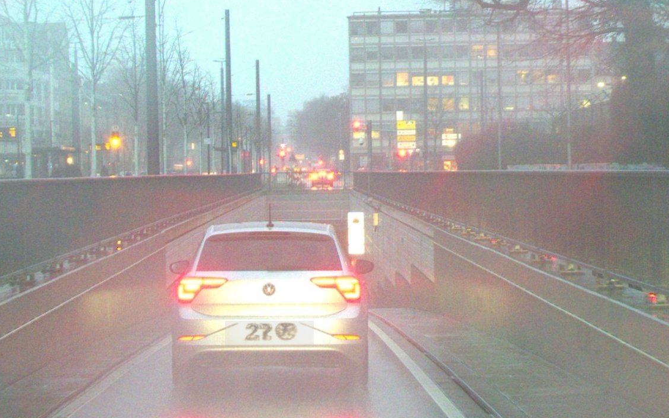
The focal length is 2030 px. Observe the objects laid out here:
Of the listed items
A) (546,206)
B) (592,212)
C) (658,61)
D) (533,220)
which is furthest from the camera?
(658,61)

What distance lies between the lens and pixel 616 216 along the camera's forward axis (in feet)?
57.8

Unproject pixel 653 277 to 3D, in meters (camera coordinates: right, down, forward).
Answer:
(2.46, 0.52, 15.64)

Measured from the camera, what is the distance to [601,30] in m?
67.7

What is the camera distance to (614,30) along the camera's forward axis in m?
67.9

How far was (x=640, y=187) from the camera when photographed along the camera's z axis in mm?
16238

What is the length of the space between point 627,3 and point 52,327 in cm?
5023

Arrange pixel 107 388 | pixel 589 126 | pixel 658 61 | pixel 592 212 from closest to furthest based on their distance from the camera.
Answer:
1. pixel 107 388
2. pixel 592 212
3. pixel 658 61
4. pixel 589 126

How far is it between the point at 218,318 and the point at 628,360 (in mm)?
3296

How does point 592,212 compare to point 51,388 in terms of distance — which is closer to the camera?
point 51,388

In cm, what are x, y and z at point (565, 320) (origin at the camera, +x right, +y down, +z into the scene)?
(226, 108, 1989)

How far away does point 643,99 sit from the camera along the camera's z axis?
5863cm

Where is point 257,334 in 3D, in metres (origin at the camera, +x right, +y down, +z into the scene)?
(-0.62, 1.01, 16.41)

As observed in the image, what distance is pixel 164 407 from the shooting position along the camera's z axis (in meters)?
16.3

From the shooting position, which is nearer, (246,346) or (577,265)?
(246,346)

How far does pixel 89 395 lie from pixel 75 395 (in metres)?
0.13

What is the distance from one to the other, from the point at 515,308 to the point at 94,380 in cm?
959

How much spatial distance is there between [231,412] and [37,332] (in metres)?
2.30

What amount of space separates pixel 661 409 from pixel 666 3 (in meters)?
55.8

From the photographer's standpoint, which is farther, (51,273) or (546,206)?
(546,206)

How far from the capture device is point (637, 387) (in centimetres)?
1516

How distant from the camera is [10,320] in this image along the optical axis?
53.3ft

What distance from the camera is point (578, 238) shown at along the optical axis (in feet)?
67.0
